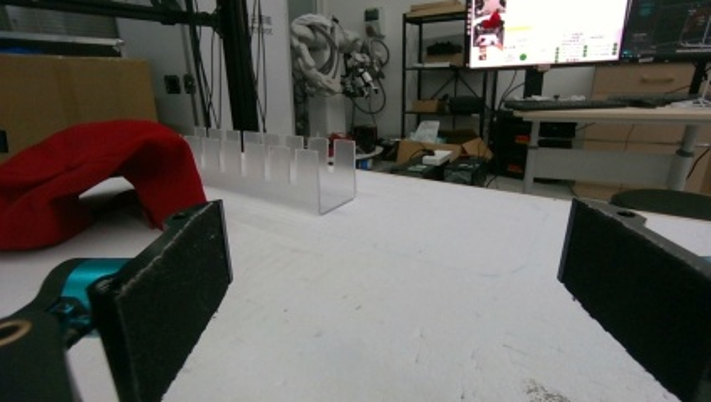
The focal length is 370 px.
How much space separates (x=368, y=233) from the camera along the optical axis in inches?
12.88

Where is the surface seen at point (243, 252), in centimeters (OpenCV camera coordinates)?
(-9.2, 4.3, 30.0)

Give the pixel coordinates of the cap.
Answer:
(74, 176)

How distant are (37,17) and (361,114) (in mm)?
2508

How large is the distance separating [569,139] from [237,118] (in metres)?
1.906

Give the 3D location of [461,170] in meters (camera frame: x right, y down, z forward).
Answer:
(0.531, -0.151, 1.813)

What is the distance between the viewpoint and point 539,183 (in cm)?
267.2

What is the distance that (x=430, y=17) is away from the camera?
2.910 metres

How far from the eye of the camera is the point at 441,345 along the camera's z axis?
0.628 feet

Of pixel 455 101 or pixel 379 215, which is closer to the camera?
pixel 379 215

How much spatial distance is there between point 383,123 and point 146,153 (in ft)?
11.364

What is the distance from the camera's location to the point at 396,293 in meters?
0.237

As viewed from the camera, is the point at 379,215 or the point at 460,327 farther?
the point at 379,215

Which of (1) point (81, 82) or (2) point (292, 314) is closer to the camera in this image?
(2) point (292, 314)

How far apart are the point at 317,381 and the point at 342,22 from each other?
3747mm

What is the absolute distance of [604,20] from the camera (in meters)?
1.409

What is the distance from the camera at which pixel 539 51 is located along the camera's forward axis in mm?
1556

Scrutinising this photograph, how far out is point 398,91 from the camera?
3506mm
